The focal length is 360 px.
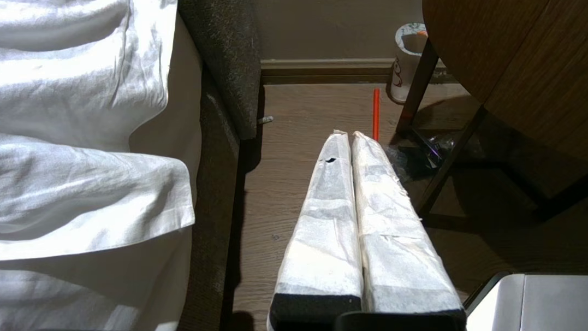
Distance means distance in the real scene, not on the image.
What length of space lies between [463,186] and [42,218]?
2.574 ft

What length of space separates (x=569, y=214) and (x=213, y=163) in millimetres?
741

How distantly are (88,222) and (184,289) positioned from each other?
18.2 centimetres

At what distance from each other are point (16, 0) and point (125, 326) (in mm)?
231

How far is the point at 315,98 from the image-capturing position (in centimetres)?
95.5

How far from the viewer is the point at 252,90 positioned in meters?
0.733

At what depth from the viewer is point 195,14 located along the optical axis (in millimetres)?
448

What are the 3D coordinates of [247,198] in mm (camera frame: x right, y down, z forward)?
(-107, 78, 833)

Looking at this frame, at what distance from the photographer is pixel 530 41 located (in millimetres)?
276

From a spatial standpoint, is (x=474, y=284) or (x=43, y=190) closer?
(x=43, y=190)

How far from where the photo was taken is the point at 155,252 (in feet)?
1.007

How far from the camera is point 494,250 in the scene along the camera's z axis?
0.709m

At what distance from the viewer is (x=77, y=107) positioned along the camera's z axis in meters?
0.228

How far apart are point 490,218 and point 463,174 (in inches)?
4.54

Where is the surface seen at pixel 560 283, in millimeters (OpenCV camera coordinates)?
(422, 186, 529)

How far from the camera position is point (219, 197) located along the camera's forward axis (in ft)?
1.965

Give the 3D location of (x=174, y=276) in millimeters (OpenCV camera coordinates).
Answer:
(-116, 109, 354)

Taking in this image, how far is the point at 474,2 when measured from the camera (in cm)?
30.6

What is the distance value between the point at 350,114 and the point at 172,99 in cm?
57.7

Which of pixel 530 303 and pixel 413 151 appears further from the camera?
pixel 413 151

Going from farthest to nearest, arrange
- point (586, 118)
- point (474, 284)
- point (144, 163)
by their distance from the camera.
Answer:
point (474, 284) → point (586, 118) → point (144, 163)

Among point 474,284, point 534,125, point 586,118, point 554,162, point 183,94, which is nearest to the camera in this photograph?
point 586,118

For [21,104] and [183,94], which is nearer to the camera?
[21,104]
